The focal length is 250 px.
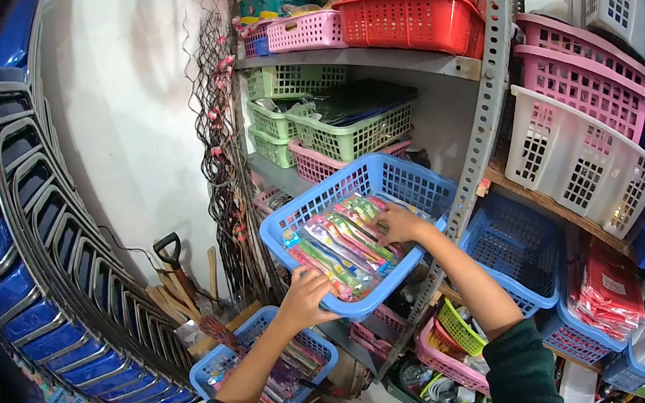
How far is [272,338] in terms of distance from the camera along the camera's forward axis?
1.168 feet

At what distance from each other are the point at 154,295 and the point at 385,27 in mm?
1265

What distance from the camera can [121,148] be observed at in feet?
2.424

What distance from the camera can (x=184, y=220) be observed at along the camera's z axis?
1.065 meters

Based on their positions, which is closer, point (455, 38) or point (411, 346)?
point (455, 38)

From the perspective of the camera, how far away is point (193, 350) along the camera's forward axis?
0.964m

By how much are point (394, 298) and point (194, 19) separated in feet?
4.428

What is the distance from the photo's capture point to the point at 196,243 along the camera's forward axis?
115.9 centimetres

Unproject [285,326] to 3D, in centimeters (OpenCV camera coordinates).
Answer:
(-6.4, 20.4, 36.0)

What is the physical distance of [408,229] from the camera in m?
0.425

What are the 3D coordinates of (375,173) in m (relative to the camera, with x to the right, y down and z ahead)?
(0.153, -0.081, 0.700)

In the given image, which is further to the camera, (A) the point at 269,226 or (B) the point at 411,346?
(B) the point at 411,346

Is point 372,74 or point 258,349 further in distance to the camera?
point 372,74

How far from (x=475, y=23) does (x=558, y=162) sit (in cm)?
27.6

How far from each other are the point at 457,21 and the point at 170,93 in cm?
97.4

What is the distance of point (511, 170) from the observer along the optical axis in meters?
0.331

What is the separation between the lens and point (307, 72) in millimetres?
820

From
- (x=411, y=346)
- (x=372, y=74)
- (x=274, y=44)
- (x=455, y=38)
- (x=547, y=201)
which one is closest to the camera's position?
(x=455, y=38)

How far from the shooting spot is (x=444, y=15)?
0.234 meters

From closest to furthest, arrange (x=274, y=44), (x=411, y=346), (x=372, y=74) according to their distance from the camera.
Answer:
(x=274, y=44), (x=411, y=346), (x=372, y=74)

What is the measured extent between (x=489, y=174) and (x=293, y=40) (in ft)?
1.688

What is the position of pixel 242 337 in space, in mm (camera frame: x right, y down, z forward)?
(-271, 451, 688)

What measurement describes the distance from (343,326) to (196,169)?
1150 mm
